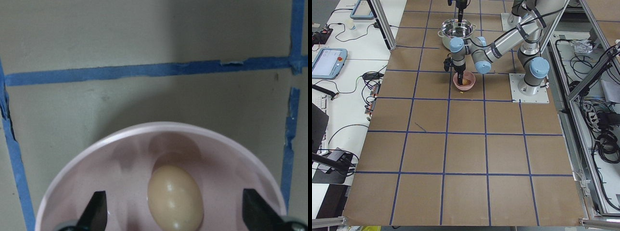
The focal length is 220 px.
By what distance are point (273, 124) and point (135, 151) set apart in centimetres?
12.1

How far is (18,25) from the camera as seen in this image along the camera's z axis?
16.6cm

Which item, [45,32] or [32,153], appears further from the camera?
[32,153]

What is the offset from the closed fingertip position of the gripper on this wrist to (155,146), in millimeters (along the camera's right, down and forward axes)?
(-13, -33, 21)

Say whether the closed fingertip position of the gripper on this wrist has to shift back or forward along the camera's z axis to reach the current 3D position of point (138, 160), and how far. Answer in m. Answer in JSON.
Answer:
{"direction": "forward", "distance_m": 0.026}

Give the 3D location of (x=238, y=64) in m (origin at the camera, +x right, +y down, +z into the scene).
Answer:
(0.067, -0.042, 0.180)

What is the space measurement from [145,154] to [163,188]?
3.2 centimetres

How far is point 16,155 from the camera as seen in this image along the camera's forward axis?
0.189 meters

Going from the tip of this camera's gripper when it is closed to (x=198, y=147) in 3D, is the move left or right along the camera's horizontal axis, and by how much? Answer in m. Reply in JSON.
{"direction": "right", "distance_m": 0.023}

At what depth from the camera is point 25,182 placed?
0.195 meters

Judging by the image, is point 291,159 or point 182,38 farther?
point 291,159

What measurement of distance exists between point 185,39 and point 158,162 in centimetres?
10.2

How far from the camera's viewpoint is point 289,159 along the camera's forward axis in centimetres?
20.2

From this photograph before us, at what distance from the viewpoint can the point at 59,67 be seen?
0.174 meters

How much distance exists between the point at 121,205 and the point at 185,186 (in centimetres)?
6.2

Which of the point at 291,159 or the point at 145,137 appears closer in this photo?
the point at 145,137

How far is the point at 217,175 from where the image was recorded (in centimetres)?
18.7

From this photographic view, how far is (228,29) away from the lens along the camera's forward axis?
6.83 inches

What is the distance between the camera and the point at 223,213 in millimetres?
194

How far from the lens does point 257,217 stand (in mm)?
123

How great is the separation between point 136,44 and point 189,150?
3.74 inches

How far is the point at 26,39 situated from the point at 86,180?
0.117 m

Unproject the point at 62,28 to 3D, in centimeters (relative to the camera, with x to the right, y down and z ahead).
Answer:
(-7.0, -6.6, 16.8)

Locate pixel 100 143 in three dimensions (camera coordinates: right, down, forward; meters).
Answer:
(-0.040, 0.020, 0.165)

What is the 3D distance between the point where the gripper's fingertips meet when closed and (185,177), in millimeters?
19
